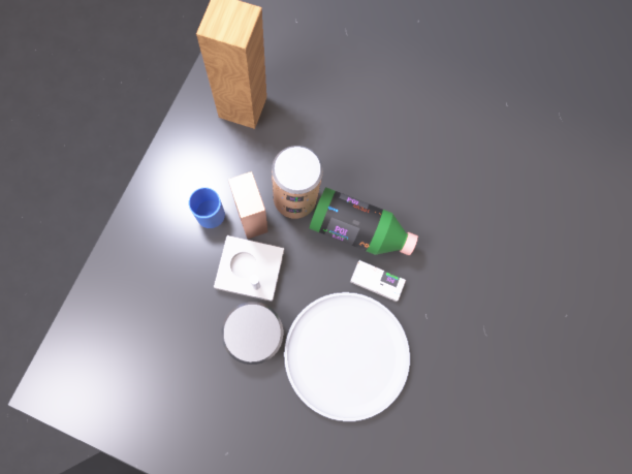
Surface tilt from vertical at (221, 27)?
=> 90°
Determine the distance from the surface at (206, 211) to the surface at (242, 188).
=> 126 millimetres
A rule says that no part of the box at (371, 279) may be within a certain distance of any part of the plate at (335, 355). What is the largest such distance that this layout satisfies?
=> 12 millimetres
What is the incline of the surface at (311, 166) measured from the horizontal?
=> 0°
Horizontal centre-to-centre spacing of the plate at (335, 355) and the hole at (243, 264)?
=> 194 millimetres
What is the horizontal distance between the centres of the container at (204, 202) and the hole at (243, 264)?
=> 96 millimetres
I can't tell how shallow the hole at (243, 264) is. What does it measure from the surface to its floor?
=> 14 millimetres
